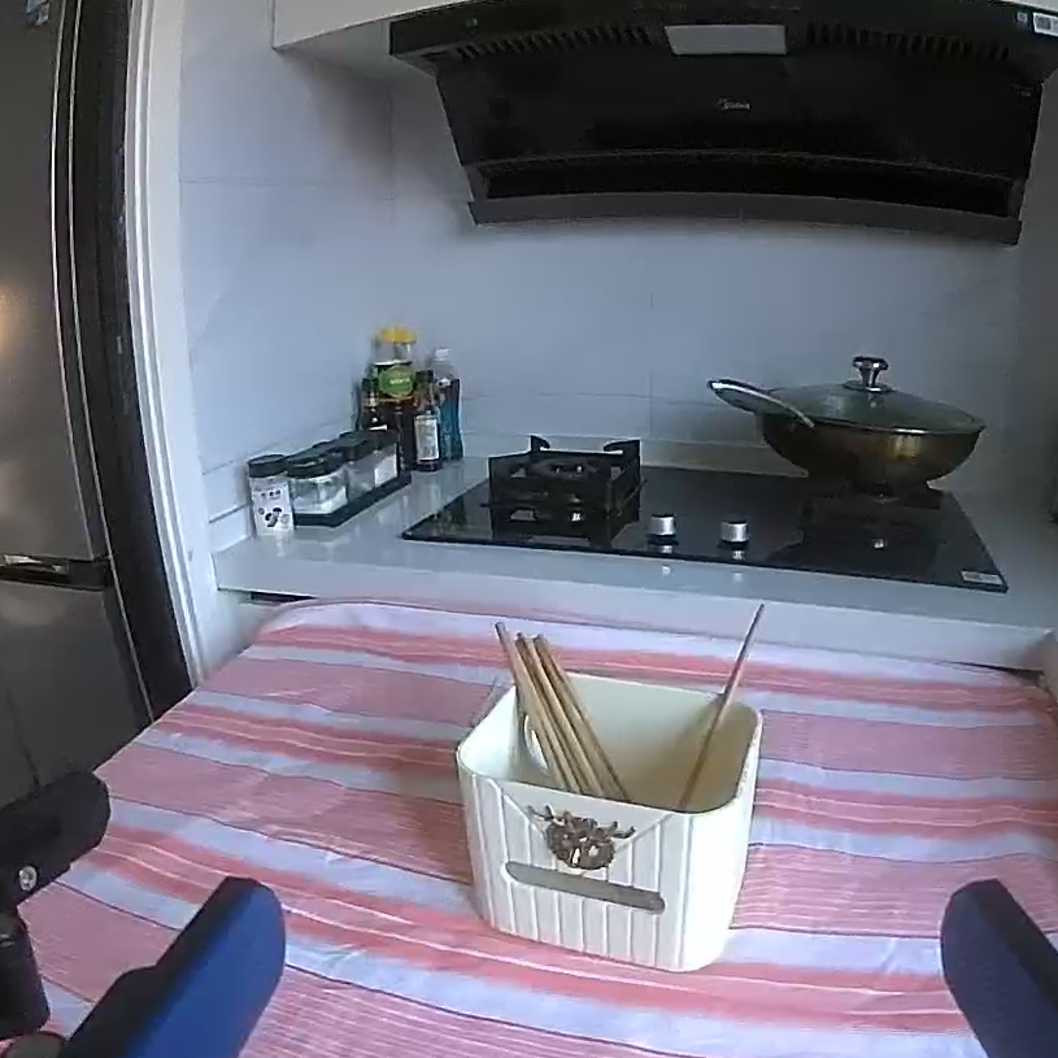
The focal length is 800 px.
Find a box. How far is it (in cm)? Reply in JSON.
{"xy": [626, 882], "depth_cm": 43.3}
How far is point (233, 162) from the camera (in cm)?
85.4
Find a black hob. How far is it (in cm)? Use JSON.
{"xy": [540, 501], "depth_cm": 111.6}
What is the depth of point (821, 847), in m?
0.55
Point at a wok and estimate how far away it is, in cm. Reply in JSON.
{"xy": [857, 430], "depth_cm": 90.2}
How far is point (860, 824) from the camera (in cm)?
57.5
